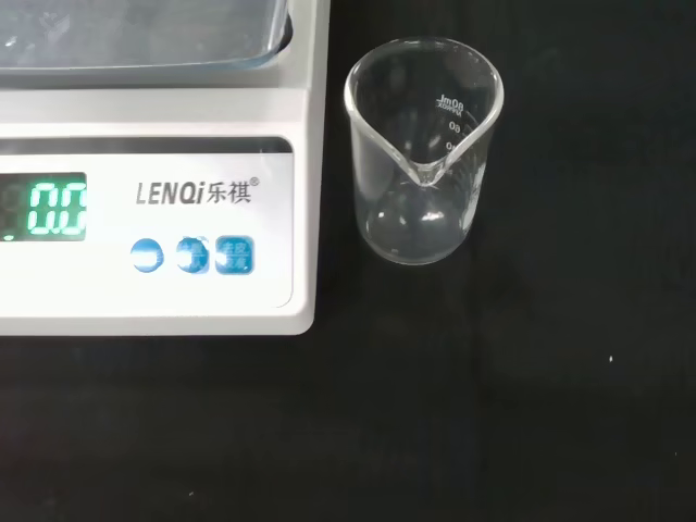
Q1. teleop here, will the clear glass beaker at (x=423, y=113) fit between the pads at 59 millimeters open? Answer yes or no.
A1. Yes

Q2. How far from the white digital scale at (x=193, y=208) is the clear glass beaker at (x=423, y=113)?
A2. About 95 millimeters

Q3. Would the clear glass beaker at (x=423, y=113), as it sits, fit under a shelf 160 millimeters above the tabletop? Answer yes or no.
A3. Yes

